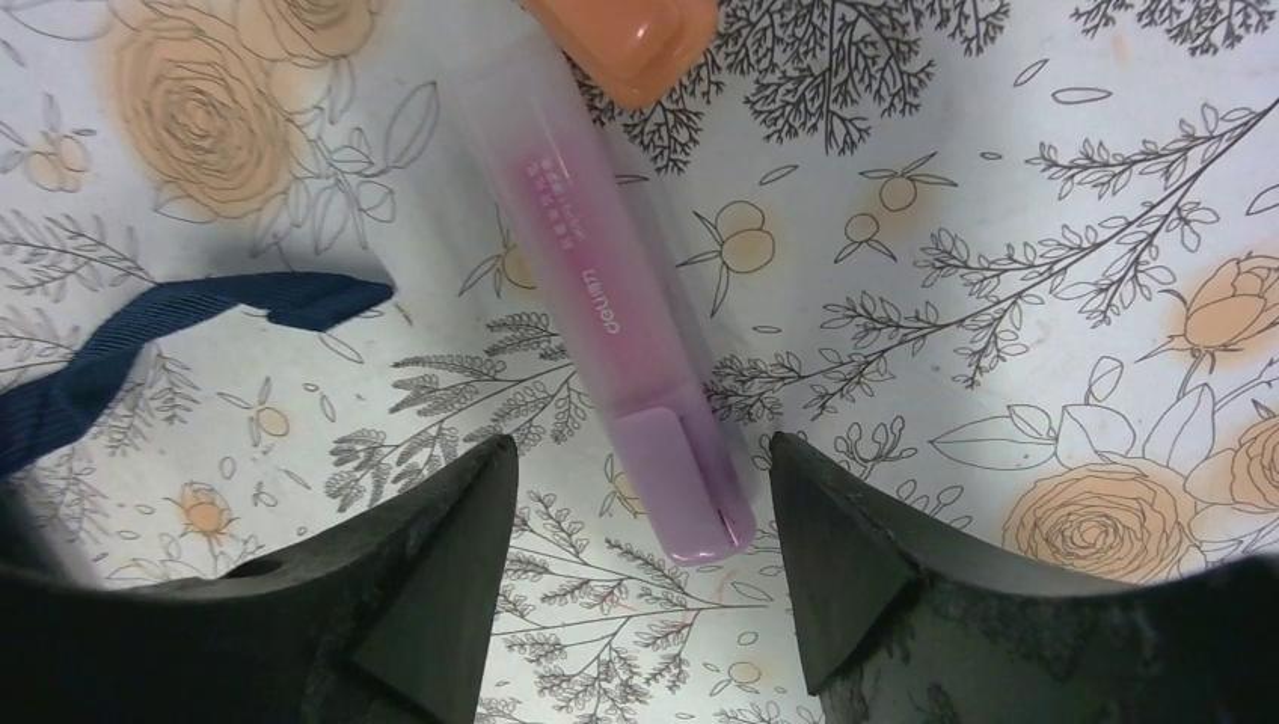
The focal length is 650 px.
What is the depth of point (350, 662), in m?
0.067
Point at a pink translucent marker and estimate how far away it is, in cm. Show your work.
Pixel: (604, 287)
Edge pixels: (503, 69), (727, 557)
Size in pixels = sqrt((727 - 503)^2 + (557 - 69)^2) = 537 px
Actual size: about 11.2 cm
Distance from the camera = focal length * actual size / size in pixels = 650 * 11.2 / 537 = 13.6 cm
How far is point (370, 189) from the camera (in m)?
0.141
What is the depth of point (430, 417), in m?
0.165
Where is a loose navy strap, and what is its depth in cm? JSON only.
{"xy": [180, 325], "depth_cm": 16.3}
